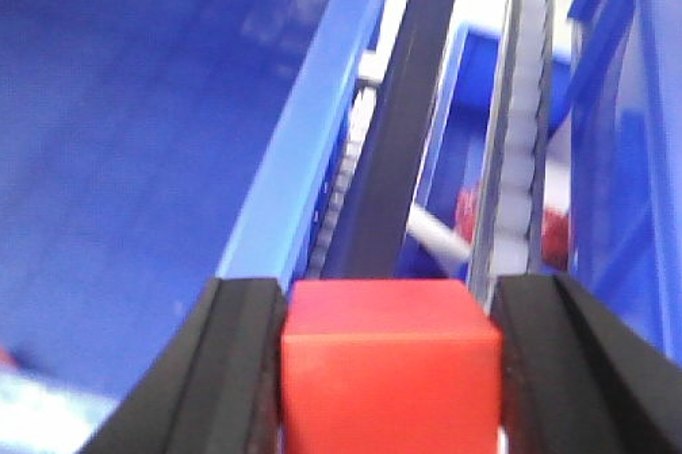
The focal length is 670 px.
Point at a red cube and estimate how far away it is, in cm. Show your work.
Pixel: (391, 361)
Edges: (282, 383), (499, 383)
Apparent size = 499 - 282 = 217 px
Real size ≈ 3.1 cm
Depth = focal length × real size / apparent size = 670 × 3.1 / 217 = 9.6 cm
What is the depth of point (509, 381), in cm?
9.3
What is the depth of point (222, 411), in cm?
7.9
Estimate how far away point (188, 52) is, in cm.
49.0
